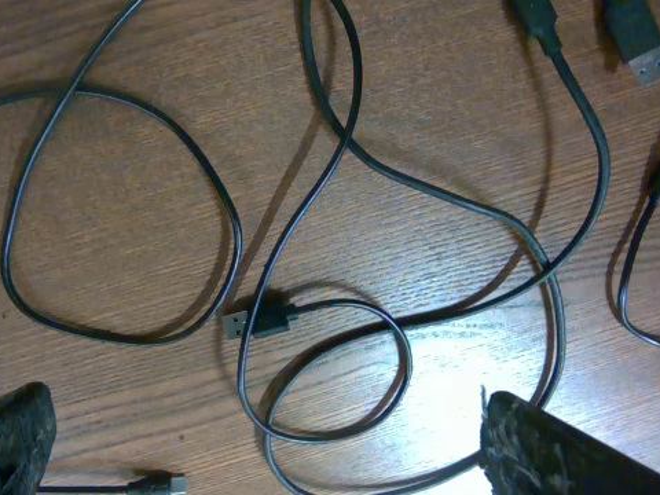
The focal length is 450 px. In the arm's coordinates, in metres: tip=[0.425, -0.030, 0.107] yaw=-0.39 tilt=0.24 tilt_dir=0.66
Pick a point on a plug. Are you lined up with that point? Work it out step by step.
Plug: pixel (631, 26)
Where the gripper would land: (243, 268)
Gap right in the picture ≈ 0.167 m
Gap up in the picture ≈ 0.105 m
Picture right, in the arm's axes = (cos(yaw), sin(yaw)) = (cos(-0.39), sin(-0.39)) = (0.925, -0.380)
Picture up, in the arm's axes = (-sin(yaw), cos(yaw)) = (0.380, 0.925)
Move = gap right · picture right + gap up · picture up = 0.167 · (0.925, -0.380) + 0.105 · (0.380, 0.925) = (0.194, 0.034) m
Goal = tip + move = (0.425, -0.030) + (0.194, 0.034) = (0.619, 0.004) m
Length of the move = √(0.194² + 0.034²) = 0.197 m
Lined up (within 0.02 m)? 0.197 ≥ 0.02, so no
